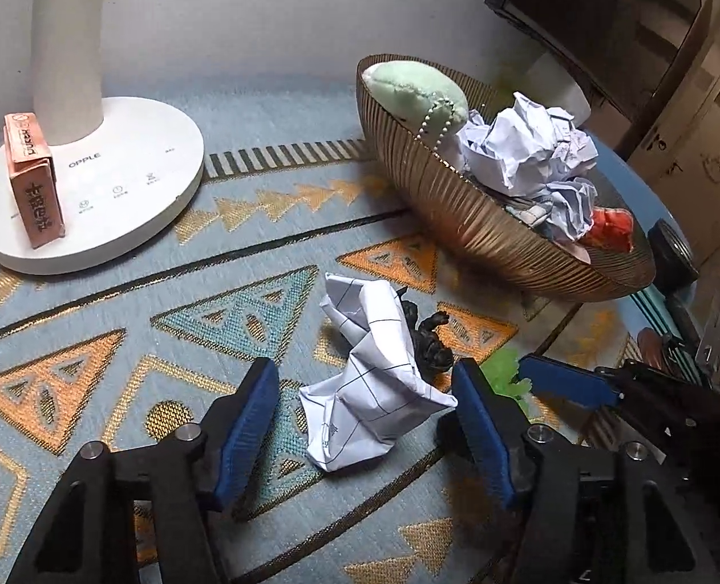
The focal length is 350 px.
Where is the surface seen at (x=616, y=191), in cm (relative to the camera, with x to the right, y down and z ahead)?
(24.8, -9.3, 26.1)

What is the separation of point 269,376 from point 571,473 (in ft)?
0.320

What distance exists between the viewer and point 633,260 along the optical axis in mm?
210

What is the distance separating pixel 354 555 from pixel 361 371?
7.5cm

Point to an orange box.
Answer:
(33, 183)

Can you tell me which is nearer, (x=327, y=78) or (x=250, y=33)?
(x=250, y=33)

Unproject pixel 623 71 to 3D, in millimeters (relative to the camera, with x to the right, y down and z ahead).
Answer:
(495, -403, 415)

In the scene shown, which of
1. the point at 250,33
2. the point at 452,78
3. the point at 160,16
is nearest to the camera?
the point at 160,16

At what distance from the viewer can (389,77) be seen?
5.37 inches

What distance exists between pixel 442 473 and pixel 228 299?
12.1cm

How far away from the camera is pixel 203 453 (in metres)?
0.072

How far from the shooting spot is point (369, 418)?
0.104m

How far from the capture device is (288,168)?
0.719 feet

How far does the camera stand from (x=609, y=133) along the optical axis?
1.046m

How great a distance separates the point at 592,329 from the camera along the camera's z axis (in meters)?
0.235

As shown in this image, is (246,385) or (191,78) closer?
(246,385)

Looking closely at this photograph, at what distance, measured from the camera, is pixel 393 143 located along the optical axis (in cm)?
16.1

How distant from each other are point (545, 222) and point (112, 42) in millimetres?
334

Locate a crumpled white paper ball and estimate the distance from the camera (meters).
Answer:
(372,389), 0.099 meters
